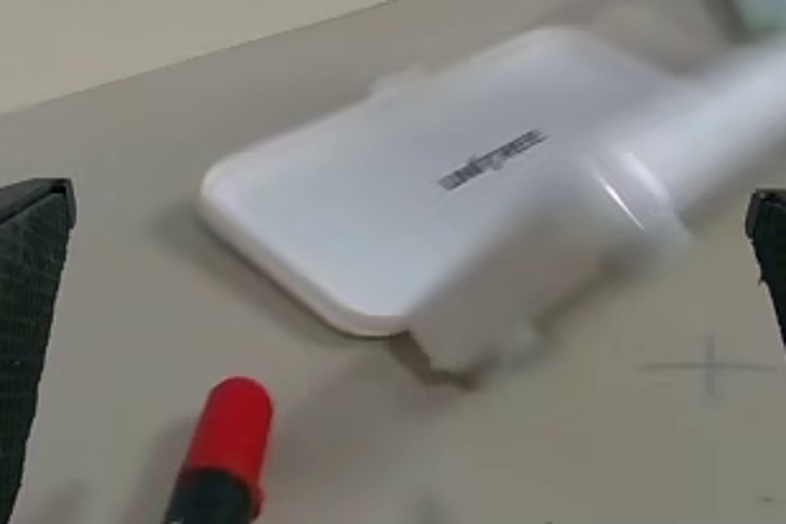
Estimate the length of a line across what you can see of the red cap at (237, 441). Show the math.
Physical size ≈ 1.6 cm
Opposite edges: (196, 426), (265, 451)
Size in the image = √((265 - 196)² + (451 - 426)²) = 73 px
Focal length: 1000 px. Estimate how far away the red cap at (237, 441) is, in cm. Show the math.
Distance = focal length × physical size / size in the image = 1000 × 1.6 / 73 = 21.9 cm
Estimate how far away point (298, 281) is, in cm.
28.2
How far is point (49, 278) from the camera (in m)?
0.097
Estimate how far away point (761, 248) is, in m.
0.102
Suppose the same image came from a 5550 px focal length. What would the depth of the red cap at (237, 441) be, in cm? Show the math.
Distance = focal length × physical size / size in the image = 5550 × 1.6 / 73 = 121.6 cm
